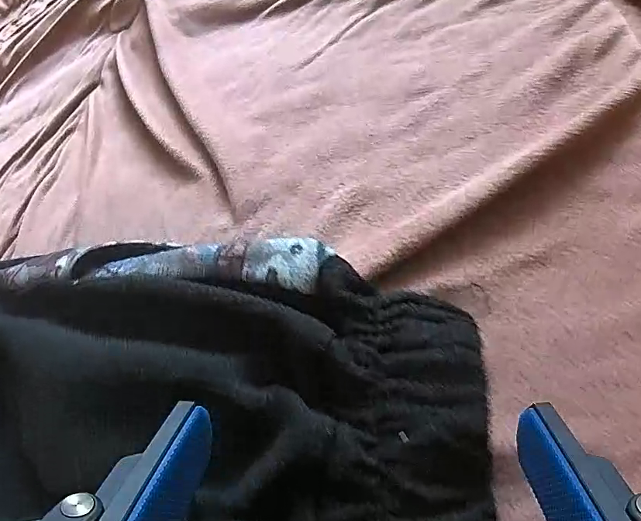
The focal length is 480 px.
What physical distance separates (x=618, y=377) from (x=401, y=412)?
69 millimetres

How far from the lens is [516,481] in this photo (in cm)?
12.7

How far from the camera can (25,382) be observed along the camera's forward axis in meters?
0.165

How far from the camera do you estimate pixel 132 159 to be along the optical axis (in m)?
0.259

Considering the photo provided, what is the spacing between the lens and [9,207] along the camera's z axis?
1.006 feet

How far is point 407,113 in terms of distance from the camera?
201 mm

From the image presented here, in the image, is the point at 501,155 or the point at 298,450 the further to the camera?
the point at 501,155

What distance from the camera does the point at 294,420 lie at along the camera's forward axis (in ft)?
0.435

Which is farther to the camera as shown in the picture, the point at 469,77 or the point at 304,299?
the point at 469,77

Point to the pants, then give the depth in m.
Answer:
(291,420), 0.133 m

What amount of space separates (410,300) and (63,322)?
136 millimetres

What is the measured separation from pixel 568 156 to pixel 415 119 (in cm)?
6.8

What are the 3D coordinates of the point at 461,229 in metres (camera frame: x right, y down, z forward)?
(0.049, -0.011, 0.163)

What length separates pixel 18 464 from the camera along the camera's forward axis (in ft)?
0.520

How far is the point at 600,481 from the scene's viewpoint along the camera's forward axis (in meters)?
0.072

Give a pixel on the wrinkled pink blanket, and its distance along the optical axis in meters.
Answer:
[524,109], 0.179 meters

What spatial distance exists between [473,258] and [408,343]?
0.133ft

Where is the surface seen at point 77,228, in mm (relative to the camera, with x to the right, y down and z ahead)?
(-138, -19, 249)

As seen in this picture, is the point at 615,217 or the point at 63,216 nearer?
the point at 615,217
